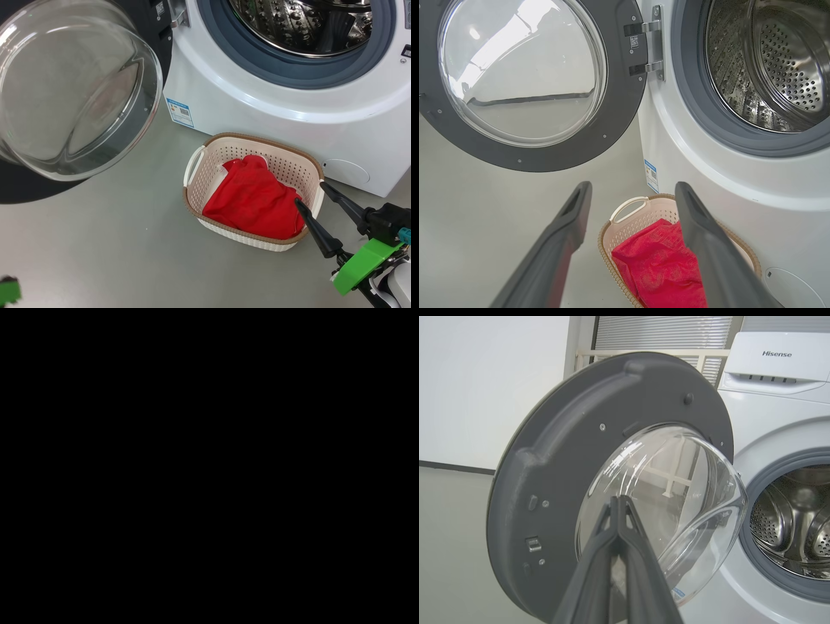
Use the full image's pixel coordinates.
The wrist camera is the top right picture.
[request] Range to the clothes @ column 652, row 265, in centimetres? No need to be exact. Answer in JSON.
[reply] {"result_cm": 39}
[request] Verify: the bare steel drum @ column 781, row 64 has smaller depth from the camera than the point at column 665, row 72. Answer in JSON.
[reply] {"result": false}
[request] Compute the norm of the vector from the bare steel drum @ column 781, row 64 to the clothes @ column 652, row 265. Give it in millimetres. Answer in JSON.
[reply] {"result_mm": 572}
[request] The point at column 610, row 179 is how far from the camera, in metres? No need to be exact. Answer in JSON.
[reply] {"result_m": 0.78}
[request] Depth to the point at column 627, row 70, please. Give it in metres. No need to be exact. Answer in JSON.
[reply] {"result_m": 0.42}
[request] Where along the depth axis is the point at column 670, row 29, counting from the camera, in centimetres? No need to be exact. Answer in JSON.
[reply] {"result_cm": 38}
